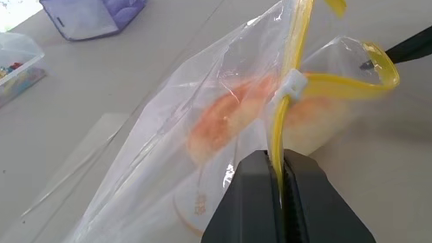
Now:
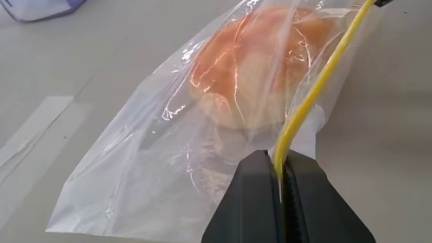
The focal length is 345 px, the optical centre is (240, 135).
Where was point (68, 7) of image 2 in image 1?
[116, 28]
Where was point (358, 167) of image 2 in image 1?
[400, 196]
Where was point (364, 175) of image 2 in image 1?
[406, 203]
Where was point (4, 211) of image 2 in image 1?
[74, 219]
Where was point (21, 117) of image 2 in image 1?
[80, 132]
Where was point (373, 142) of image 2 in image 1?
[413, 173]
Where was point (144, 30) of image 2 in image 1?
[190, 55]
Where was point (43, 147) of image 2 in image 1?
[104, 162]
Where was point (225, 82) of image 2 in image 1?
hidden
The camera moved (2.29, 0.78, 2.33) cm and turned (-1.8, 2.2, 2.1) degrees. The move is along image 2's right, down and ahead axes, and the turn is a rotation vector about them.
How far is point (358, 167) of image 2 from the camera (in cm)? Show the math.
Same point in image 1: (400, 196)
Lens distortion: small
Corrected for the turn = (400, 196) rotated by (1.8, -2.2, -2.1) degrees = (385, 178)
Shift in x = 385 - 358 = 27 px
Pixels from centre = 385 - 240 = 145 px
Depth = (focal length * move right - pixels from centre * move ahead) / shift = (345 * 2.29 - 145 * 2.33) / 27 = (790.05 - 337.85) / 27 = 452.2 / 27 = 16.7 cm
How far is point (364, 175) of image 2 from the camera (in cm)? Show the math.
Same point in image 1: (406, 203)
Lens distortion: small
Corrected for the turn = (406, 203) rotated by (1.8, -2.2, -2.1) degrees = (391, 185)
Shift in x = 391 - 364 = 27 px
Pixels from centre = 391 - 240 = 151 px
Depth = (focal length * move right - pixels from centre * move ahead) / shift = (345 * 2.29 - 151 * 2.33) / 27 = (790.05 - 351.83) / 27 = 438.22 / 27 = 16.2 cm
